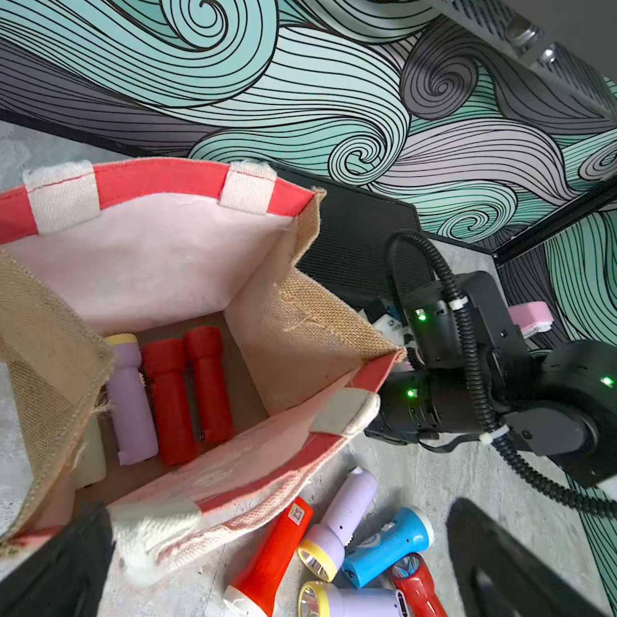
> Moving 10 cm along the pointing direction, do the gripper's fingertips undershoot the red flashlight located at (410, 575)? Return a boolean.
True
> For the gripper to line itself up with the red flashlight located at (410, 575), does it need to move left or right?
Right
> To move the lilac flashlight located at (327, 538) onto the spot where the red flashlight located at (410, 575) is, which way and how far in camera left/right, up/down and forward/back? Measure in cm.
10.3 cm to the right, then 5.6 cm down, then 2.4 cm forward
